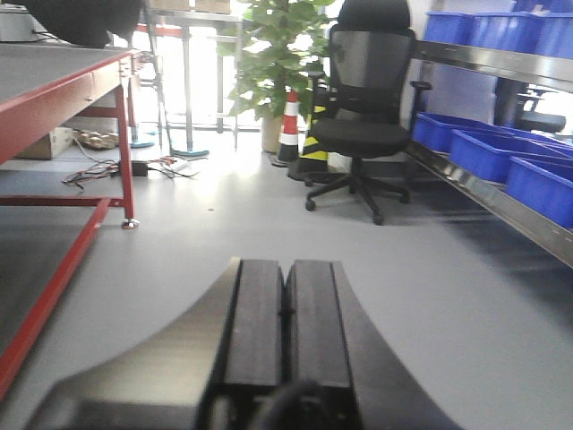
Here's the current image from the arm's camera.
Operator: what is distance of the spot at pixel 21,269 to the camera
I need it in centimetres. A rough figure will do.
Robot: 177 cm
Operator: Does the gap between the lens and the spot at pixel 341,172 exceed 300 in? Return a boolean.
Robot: False
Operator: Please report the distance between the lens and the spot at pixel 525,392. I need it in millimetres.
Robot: 1320 mm
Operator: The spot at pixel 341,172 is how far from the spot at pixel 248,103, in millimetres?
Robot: 866 mm
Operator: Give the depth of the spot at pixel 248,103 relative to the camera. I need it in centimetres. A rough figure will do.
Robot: 330 cm
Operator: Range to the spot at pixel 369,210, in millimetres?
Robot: 2480 mm
